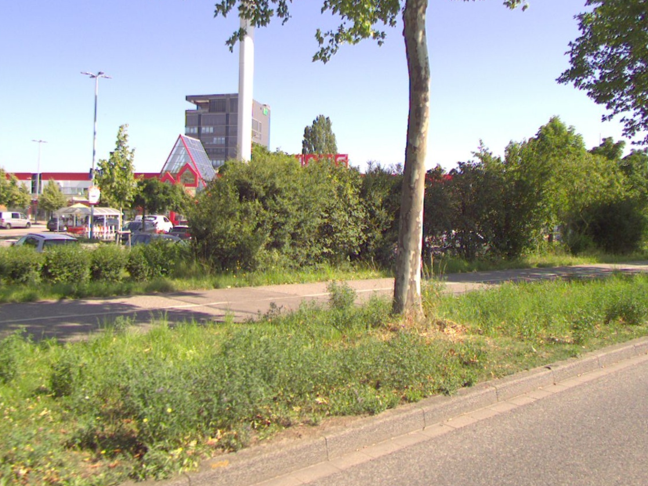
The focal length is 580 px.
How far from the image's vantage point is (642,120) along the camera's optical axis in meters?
22.1

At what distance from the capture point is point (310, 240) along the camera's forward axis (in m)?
15.5

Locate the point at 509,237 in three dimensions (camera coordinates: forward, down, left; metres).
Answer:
(23.84, -0.23, -7.33)

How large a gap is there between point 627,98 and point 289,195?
14841 mm

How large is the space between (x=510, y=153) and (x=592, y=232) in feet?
40.4

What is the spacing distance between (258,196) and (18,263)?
22.2 feet

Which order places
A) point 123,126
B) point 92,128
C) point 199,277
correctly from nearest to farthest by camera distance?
1. point 199,277
2. point 123,126
3. point 92,128

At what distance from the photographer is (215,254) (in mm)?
13909

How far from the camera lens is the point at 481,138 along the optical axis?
24964mm

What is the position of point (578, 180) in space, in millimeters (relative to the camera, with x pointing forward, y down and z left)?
(24373, -2464, -10226)

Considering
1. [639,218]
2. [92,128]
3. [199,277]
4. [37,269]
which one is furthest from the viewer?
[92,128]

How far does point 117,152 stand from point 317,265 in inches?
350

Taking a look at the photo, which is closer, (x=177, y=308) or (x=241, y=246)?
(x=177, y=308)

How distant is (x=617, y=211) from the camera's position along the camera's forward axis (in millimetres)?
31993

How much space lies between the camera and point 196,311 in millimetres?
8934

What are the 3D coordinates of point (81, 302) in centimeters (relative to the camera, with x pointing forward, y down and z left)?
(953, 98, 414)

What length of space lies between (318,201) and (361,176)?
327 cm

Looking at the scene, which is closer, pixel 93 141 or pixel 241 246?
pixel 241 246

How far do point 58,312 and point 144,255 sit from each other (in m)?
5.28

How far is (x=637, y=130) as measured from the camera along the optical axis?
19344mm

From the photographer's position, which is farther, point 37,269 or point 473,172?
point 473,172

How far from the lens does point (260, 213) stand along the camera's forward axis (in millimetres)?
13897

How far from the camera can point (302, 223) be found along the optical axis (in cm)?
1469
